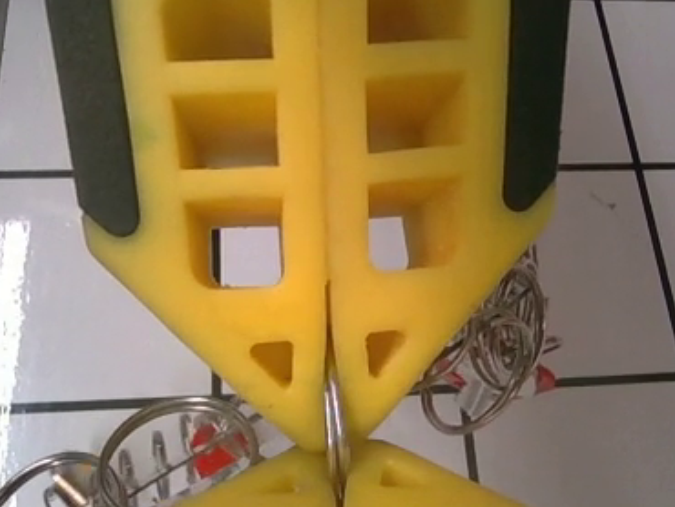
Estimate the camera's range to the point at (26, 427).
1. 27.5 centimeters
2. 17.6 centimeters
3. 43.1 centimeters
1. 27.5 centimeters
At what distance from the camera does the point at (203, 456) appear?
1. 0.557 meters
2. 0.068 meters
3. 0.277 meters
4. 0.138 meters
3. 0.277 meters
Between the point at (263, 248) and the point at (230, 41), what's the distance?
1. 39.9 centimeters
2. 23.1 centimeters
2. 23.1 centimeters
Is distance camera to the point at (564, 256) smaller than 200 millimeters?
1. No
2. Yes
1. No
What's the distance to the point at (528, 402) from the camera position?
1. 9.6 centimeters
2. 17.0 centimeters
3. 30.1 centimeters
3. 30.1 centimeters
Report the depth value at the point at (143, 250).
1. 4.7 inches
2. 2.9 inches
2. 2.9 inches
